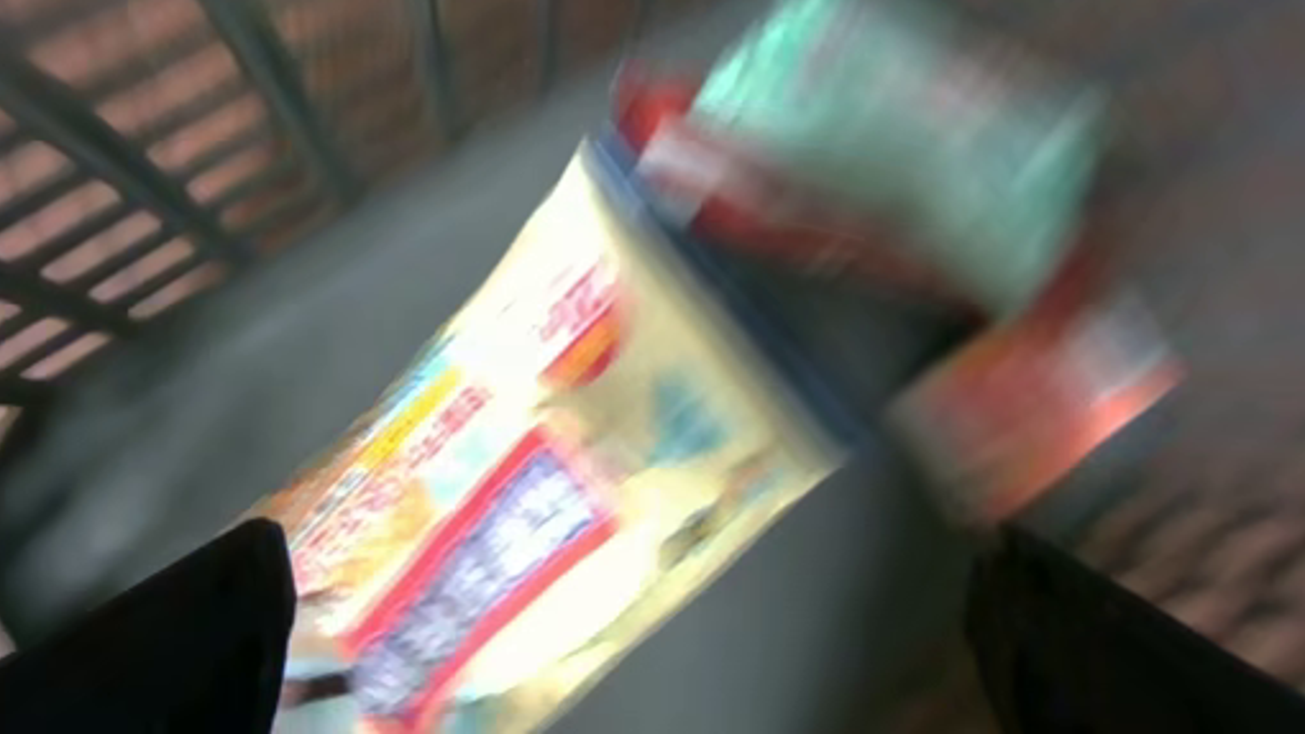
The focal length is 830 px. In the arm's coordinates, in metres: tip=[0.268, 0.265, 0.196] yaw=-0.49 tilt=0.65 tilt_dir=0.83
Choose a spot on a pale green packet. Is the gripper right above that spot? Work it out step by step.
Pale green packet: pixel (901, 108)
Where the gripper would land: (516, 472)
Error right in the image: about 0.125 m
Error up in the image: about 0.122 m
Image right, in the arm's axes = (cos(yaw), sin(yaw)) = (cos(-0.49), sin(-0.49)) = (0.882, -0.471)
Image up, in the arm's axes = (-sin(yaw), cos(yaw)) = (0.471, 0.882)
Move = error right * image right + error up * image up = 0.125 * (0.882, -0.471) + 0.122 * (0.471, 0.882) = (0.168, 0.049) m
Goal = tip + move = (0.268, 0.265) + (0.168, 0.049) = (0.436, 0.314) m
Distance to move = sqrt(0.168^2 + 0.049^2) = 0.175 m
Lined up (within 0.02 m)? 0.175 >= 0.02, so no
